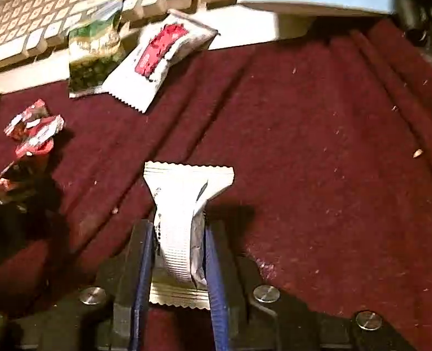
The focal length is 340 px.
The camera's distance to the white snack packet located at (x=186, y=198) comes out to twelve centimetres.
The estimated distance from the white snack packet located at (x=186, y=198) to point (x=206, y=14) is fourteen centimetres.
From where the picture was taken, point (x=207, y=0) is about twenty centimetres away.
